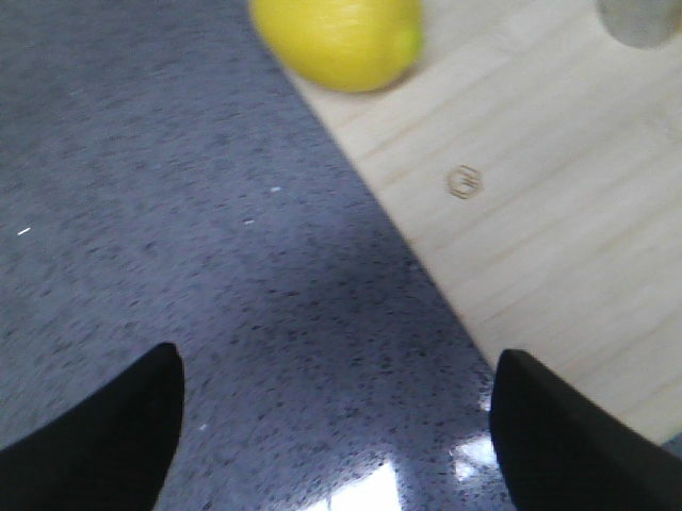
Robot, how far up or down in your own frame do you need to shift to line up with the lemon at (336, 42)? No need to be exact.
Up by 70 millimeters.

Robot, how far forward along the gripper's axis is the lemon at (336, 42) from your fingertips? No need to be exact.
143 millimeters.

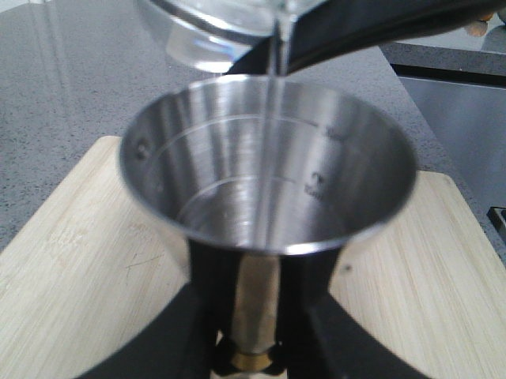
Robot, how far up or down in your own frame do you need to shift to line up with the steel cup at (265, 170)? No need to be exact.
Up by 42 millimeters.

